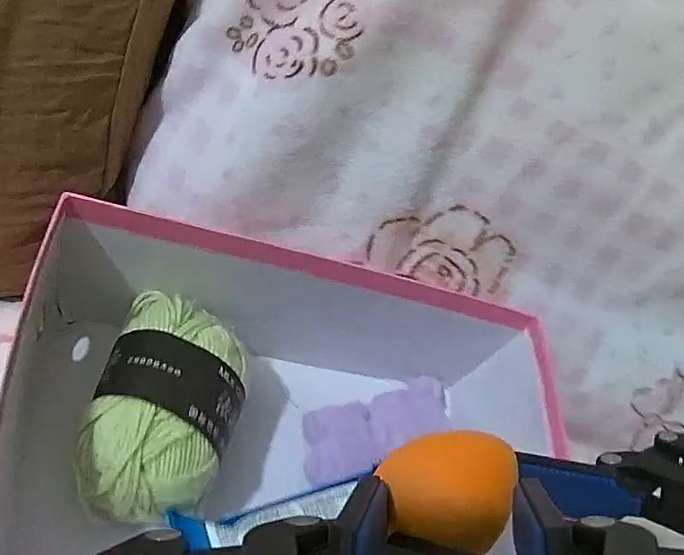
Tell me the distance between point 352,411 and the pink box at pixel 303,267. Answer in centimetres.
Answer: 9.7 cm
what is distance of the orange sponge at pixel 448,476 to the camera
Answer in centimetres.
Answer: 14.8 cm
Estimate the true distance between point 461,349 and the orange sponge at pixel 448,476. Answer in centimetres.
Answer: 25.6 cm
